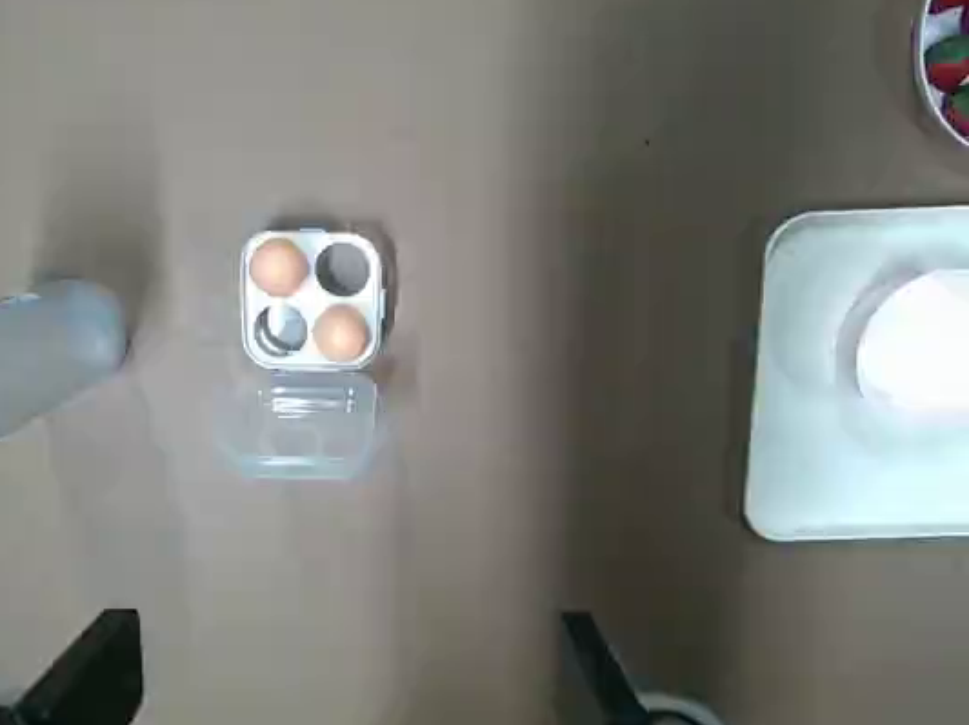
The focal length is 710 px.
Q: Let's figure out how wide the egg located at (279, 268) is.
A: 3.8 centimetres
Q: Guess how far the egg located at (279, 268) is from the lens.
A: 50.0 centimetres
